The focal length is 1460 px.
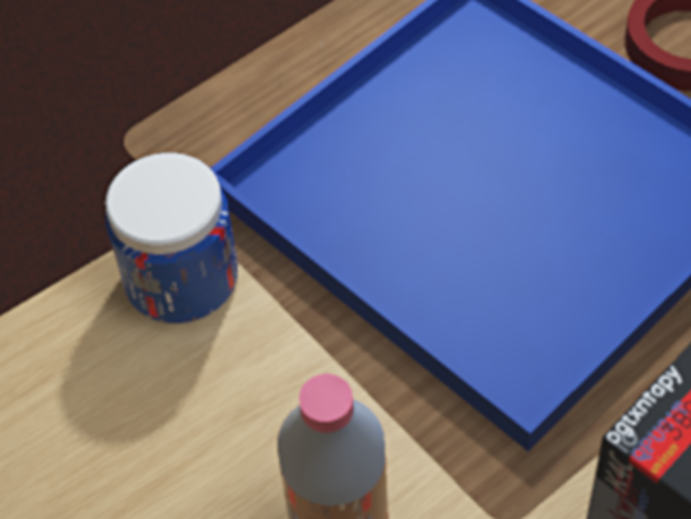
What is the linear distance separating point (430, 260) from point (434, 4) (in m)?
0.24

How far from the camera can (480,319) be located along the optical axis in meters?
1.03

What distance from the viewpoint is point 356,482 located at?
831 mm

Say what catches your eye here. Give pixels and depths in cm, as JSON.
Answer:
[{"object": "tray", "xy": [501, 198], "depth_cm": 109.1}, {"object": "bottle", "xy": [334, 479], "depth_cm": 82.7}]

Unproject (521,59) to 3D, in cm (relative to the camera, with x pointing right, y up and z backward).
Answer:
(14.2, 16.1, -117.1)

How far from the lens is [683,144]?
1.11m

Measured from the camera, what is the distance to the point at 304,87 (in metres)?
1.17

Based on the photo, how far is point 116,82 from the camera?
6.834 feet

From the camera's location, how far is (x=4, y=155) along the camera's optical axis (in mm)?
2013

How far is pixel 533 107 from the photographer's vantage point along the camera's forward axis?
114.1 centimetres

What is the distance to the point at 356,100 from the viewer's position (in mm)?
1153

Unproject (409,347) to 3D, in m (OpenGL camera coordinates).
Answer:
(0.044, -0.060, -1.009)

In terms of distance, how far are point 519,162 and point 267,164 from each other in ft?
0.63

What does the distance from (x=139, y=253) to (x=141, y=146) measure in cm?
18.4

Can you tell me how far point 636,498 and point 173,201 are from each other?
0.41 metres
